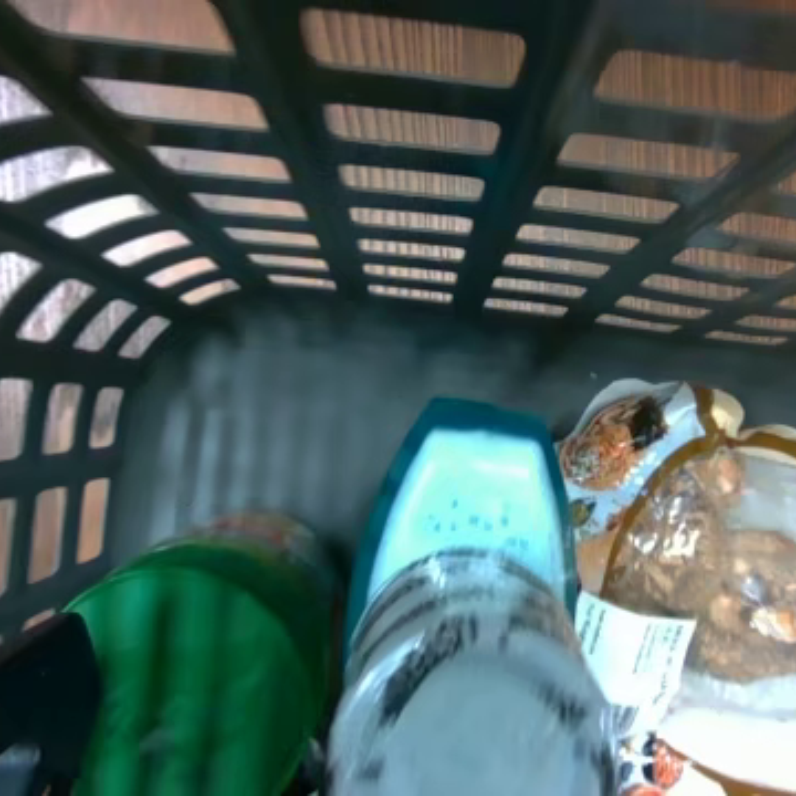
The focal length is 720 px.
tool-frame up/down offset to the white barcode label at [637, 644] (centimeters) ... down 9.6
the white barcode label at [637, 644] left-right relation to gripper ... right
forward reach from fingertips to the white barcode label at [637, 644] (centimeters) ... 9.8
